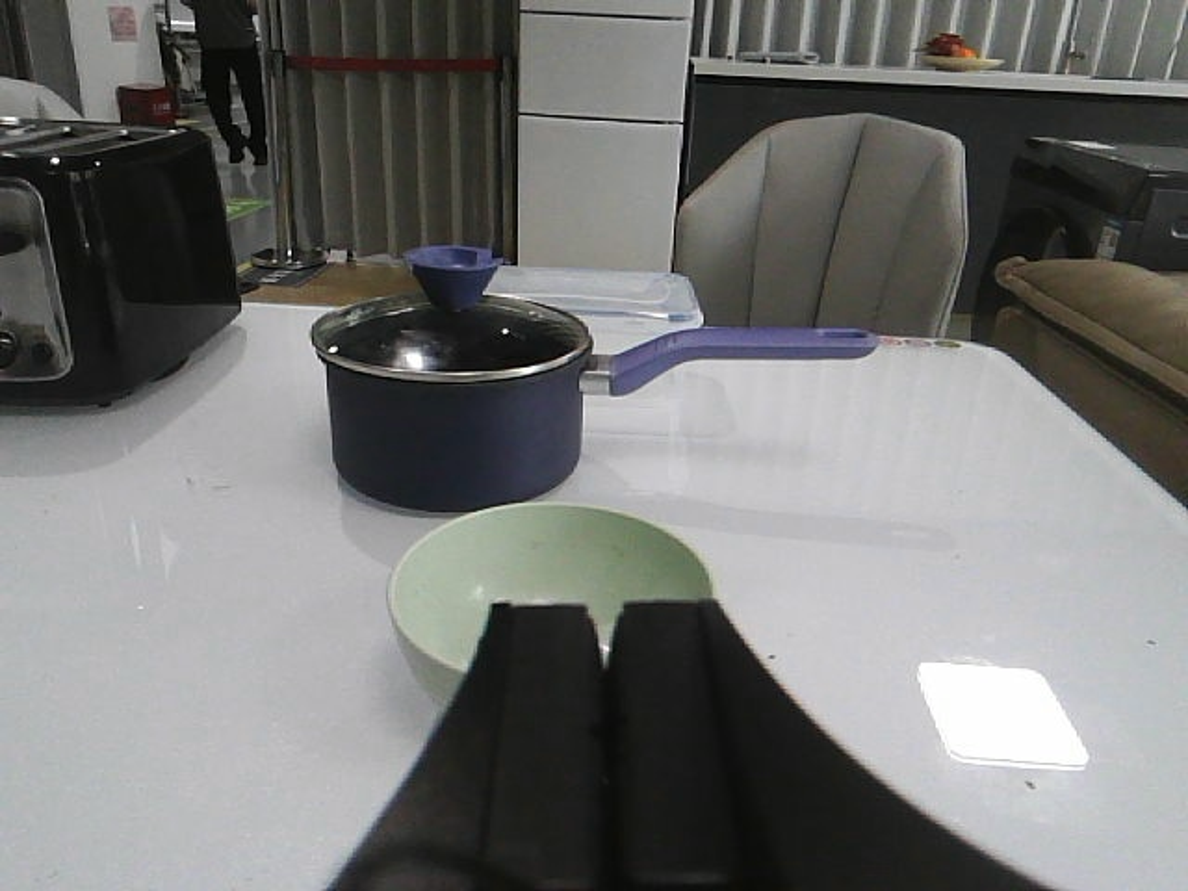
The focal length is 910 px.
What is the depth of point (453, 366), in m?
0.556
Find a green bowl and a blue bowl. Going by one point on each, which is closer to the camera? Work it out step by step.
Green bowl: pixel (542, 552), depth ≈ 44.8 cm
Blue bowl: pixel (451, 273), depth ≈ 54.0 cm
Depths: 44.8 < 54.0
Answer: green bowl
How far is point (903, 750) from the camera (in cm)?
38.1
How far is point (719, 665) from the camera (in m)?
0.102
